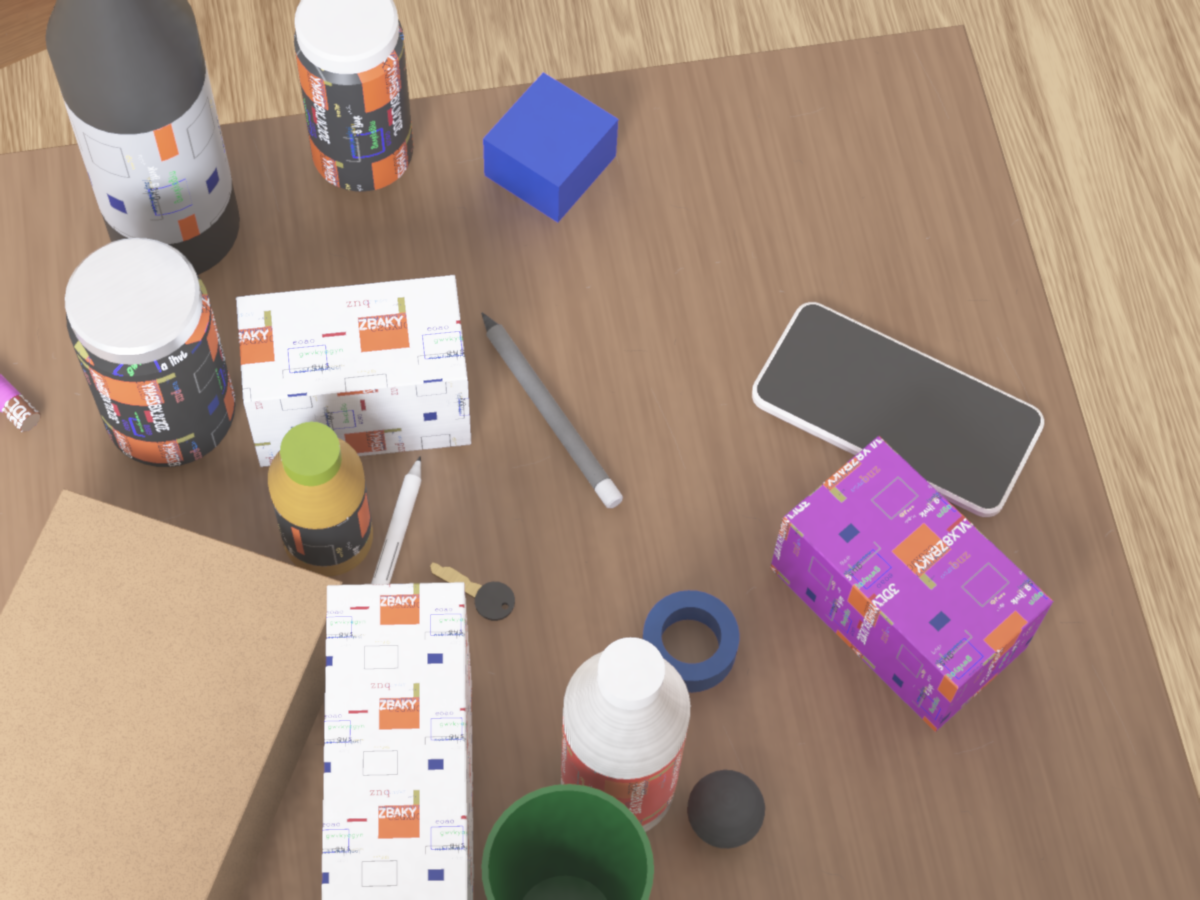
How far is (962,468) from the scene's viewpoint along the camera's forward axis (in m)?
1.234

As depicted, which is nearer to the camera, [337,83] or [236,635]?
[236,635]

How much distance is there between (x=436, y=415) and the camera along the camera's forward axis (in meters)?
1.202

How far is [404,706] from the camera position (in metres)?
1.029

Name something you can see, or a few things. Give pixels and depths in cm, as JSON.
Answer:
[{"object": "box", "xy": [357, 365], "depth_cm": 116.9}]

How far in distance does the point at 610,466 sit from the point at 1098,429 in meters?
1.172

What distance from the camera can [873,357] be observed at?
1.262 metres

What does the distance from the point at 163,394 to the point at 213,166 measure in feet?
0.468

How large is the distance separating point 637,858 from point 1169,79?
167.7 cm

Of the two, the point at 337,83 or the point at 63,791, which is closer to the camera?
the point at 63,791

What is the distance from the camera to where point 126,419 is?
1.174 metres

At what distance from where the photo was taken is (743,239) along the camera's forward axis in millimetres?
1303

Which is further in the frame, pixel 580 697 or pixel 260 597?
pixel 260 597

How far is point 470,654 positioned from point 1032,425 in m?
0.340

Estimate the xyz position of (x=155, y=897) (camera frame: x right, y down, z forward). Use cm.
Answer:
(-21.1, 21.2, 105.4)

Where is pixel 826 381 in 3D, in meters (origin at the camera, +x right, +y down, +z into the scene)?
(0.128, -0.039, 1.255)

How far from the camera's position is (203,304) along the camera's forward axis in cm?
114.0

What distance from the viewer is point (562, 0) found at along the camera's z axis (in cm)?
250.7
